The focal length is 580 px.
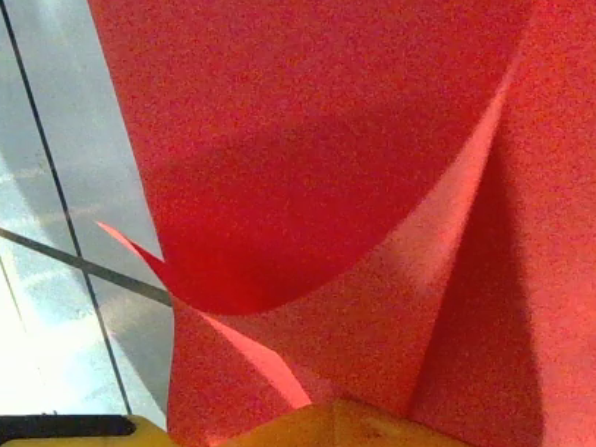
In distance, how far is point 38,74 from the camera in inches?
5.59

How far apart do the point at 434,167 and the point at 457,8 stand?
17 mm

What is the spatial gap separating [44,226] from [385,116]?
0.144 m

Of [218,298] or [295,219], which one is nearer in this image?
[295,219]

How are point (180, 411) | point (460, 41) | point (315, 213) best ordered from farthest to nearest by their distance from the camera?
point (180, 411)
point (315, 213)
point (460, 41)

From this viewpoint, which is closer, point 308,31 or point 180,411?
point 308,31

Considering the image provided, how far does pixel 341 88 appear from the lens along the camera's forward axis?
70 millimetres

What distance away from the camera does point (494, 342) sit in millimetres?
65

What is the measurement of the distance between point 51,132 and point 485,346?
124 mm

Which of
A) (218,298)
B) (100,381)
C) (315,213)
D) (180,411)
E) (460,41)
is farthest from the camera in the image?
(100,381)

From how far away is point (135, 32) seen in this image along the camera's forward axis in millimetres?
99

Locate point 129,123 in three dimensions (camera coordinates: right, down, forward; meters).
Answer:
(-0.032, -0.019, 0.112)

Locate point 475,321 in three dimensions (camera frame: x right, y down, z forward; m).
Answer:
(0.020, 0.011, 0.066)

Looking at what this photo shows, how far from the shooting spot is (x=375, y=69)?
6.5 cm

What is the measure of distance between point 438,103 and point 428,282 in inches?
0.84

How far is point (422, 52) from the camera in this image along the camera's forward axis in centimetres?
6.0

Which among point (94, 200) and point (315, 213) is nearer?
point (315, 213)

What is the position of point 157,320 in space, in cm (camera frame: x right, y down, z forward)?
(-3.3, 2.3, 13.8)

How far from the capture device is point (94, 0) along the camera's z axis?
0.106m

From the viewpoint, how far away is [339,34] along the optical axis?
0.067m

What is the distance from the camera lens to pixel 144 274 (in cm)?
13.5

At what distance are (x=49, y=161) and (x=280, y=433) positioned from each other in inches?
4.39

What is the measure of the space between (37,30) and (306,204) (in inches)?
3.54
